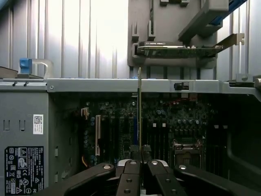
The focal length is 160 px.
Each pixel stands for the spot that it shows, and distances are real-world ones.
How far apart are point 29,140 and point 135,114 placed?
20.8cm

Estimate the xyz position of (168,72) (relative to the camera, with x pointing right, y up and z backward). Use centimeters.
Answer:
(9.2, 6.4, -37.7)

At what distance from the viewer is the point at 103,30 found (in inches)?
14.60

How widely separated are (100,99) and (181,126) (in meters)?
0.192

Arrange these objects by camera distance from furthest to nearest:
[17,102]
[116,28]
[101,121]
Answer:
[116,28]
[101,121]
[17,102]

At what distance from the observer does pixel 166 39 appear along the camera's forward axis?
14.45 inches

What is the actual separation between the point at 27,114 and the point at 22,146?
1.64 inches

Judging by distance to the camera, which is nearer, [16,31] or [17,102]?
[17,102]

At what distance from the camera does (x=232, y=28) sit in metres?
0.382

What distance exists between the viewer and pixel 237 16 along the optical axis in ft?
1.255

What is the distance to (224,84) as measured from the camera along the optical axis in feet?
0.735

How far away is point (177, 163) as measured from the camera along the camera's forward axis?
0.356 m

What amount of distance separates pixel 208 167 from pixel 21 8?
0.561 metres

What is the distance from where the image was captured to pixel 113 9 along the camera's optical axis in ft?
1.220

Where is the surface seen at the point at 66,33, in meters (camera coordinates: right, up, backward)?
(-0.146, 0.152, -0.368)

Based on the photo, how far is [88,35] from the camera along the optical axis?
0.370m

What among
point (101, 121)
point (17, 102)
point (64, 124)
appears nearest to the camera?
point (17, 102)

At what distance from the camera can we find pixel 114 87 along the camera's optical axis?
206 mm

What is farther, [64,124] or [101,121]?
[101,121]

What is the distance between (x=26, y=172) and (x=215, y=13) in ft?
1.147

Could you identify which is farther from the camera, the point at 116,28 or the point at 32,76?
the point at 116,28

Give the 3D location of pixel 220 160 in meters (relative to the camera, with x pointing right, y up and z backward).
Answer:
(0.206, -0.137, -0.360)

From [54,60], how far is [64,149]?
0.692 feet
